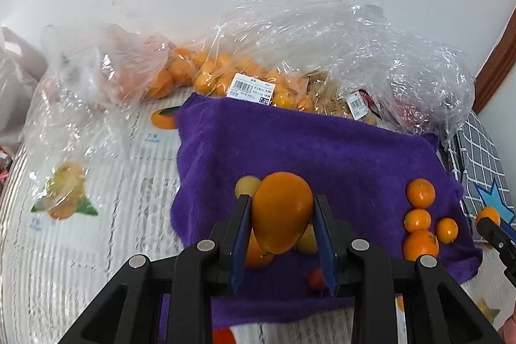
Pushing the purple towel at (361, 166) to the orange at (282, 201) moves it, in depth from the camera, closer
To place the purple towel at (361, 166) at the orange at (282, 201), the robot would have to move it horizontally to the left in the image.
